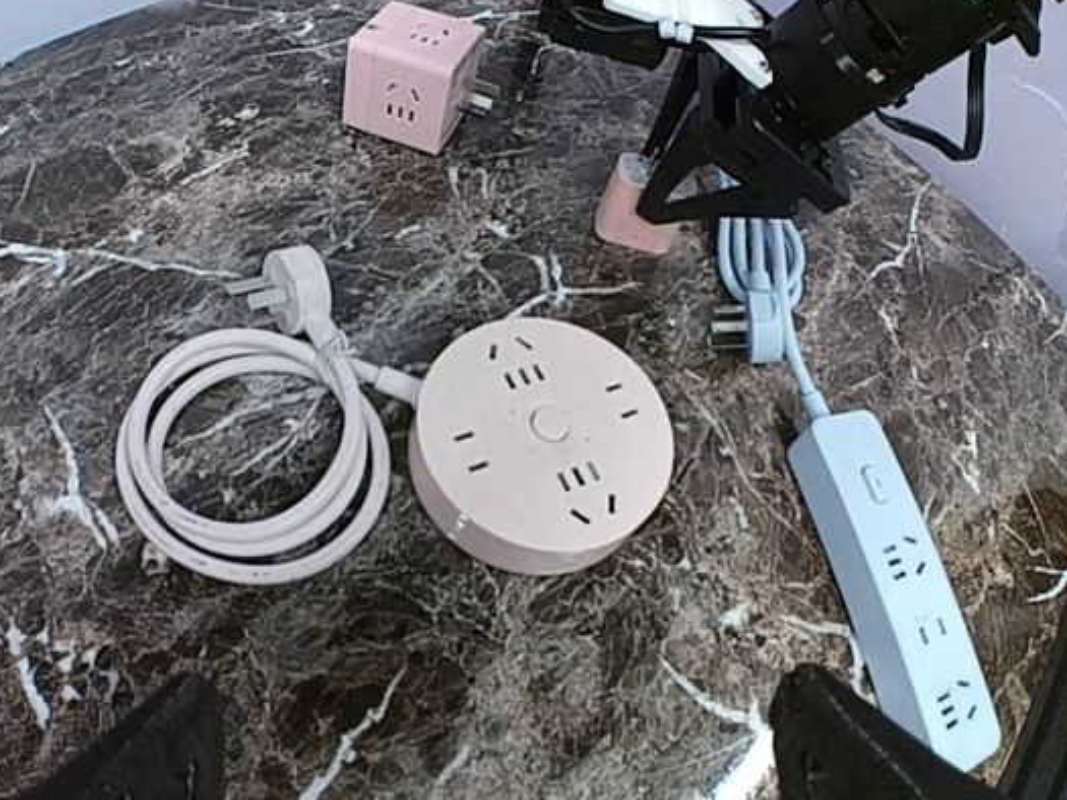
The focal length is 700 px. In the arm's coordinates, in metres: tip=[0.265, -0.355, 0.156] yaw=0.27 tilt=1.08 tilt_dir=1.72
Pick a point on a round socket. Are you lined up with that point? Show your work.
Round socket: pixel (543, 443)
Where the gripper would land if lowered straight down: (412, 761)
Offset right in the image: about 0.040 m
Offset up in the image: about 0.112 m
Image right, in the arm's axes = (cos(yaw), sin(yaw)) = (cos(0.27), sin(0.27)) = (0.964, 0.267)
Image up, in the arm's axes = (-sin(yaw), cos(yaw)) = (-0.267, 0.964)
Move = offset right * image right + offset up * image up = 0.040 * (0.964, 0.267) + 0.112 * (-0.267, 0.964) = (0.009, 0.119) m
Goal = tip + move = (0.265, -0.355) + (0.009, 0.119) = (0.274, -0.236) m
Distance to move = sqrt(0.009^2 + 0.119^2) = 0.119 m
Lined up (within 0.02 m)? 0.119 >= 0.02, so no
